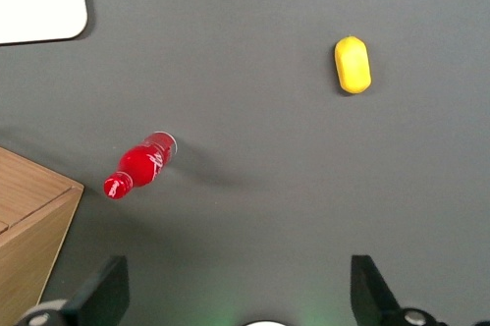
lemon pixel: (353, 64)
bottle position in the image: (141, 165)
